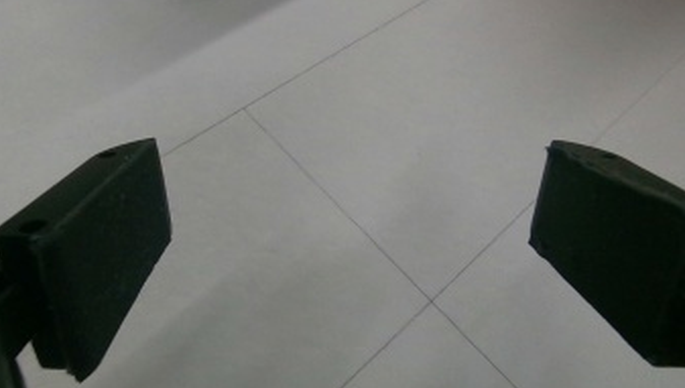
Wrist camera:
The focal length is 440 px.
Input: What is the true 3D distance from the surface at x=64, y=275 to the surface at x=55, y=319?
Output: They're about 7mm apart.
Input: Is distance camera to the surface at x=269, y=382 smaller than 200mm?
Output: Yes.
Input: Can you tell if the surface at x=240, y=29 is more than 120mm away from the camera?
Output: Yes.
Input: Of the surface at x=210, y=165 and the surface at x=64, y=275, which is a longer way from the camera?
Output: Farther: the surface at x=210, y=165
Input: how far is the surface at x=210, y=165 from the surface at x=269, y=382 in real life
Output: Roughly 72mm.
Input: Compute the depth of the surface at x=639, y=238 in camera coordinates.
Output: Approximately 73mm.
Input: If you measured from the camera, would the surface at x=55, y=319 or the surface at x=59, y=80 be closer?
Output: the surface at x=55, y=319
